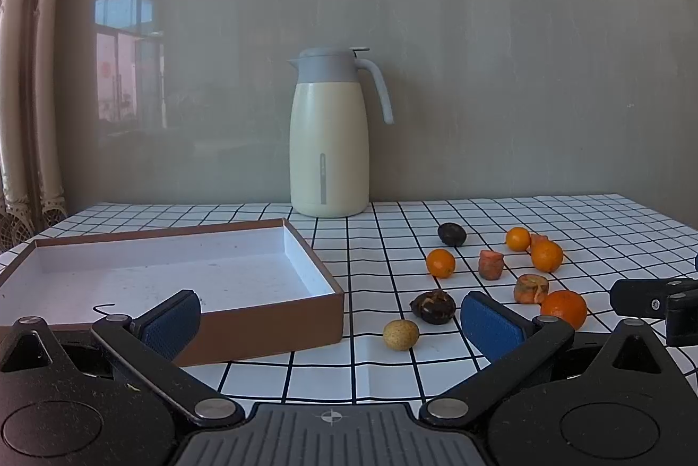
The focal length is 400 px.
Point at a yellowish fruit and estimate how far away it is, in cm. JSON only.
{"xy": [401, 333], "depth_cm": 28.7}
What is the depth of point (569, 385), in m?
0.061
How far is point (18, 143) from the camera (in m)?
0.612
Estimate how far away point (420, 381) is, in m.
0.259
